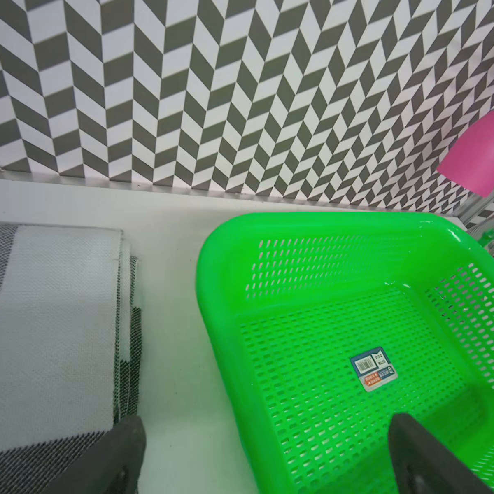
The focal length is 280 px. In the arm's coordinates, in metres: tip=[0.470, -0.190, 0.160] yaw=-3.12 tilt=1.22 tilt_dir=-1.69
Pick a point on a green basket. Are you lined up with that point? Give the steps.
Green basket: pixel (318, 287)
Going straight down, the gripper lands at: (171, 464)
Error right in the image: about 0.152 m
Error up in the image: about 0.172 m
Image right, in the arm's axes = (cos(yaw), sin(yaw)) = (cos(-3.12), sin(-3.12)) = (-1.000, -0.022)
Image up, in the arm's axes = (-sin(yaw), cos(yaw)) = (0.022, -1.000)
Move = error right * image right + error up * image up = 0.152 * (-1.000, -0.022) + 0.172 * (0.022, -1.000) = (-0.148, -0.175) m
New position = tip + move = (0.470, -0.190) + (-0.148, -0.175) = (0.322, -0.365) m
Length of the move = sqrt((-0.148)^2 + (-0.175)^2) = 0.229 m
Lined up (within 0.02 m)? 0.229 >= 0.02, so no
